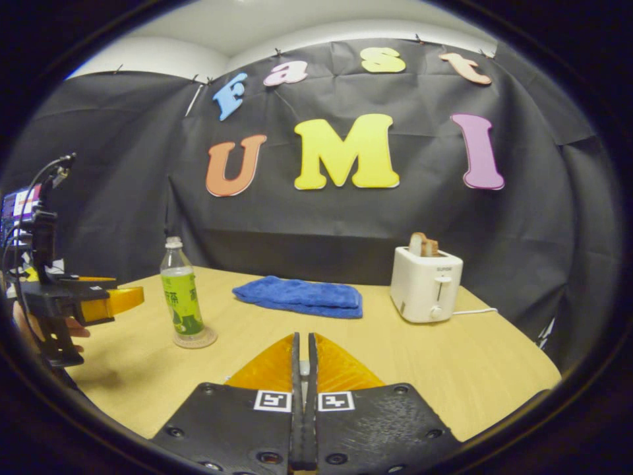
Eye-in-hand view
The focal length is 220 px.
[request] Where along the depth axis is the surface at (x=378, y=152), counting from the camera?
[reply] 601 mm
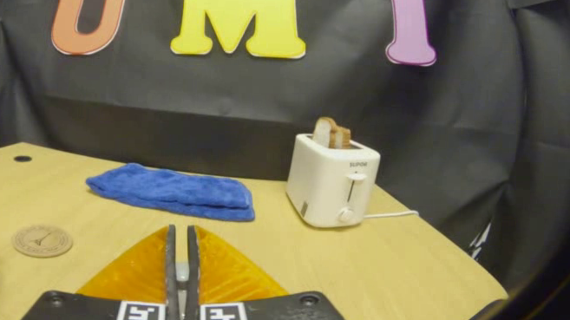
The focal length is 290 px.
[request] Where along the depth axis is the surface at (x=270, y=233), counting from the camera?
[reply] 488 mm
